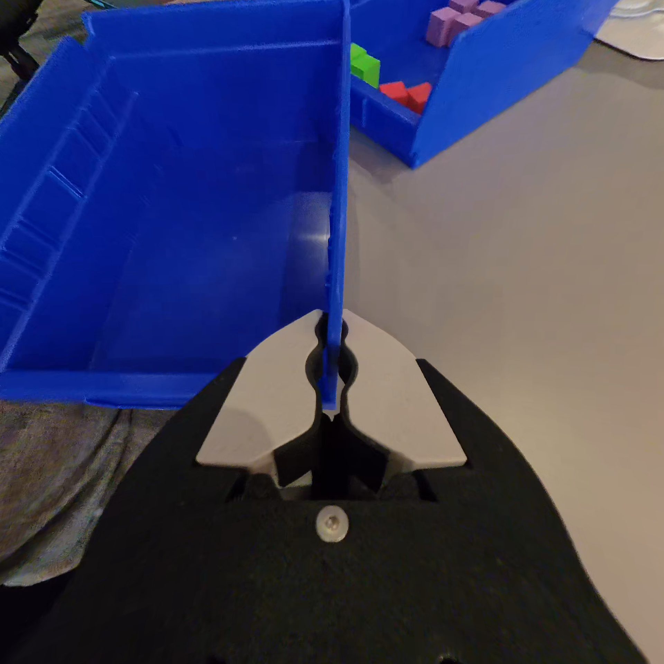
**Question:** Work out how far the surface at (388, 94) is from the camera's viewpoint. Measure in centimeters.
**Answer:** Around 28.6 centimeters

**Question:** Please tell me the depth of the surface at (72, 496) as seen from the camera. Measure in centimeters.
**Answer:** Around 25.5 centimeters

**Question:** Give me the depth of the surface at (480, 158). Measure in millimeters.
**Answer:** Around 275 millimeters

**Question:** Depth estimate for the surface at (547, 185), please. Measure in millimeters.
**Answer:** Around 256 millimeters

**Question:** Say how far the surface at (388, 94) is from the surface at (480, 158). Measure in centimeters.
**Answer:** Around 11.5 centimeters

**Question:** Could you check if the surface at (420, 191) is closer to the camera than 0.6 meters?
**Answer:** Yes

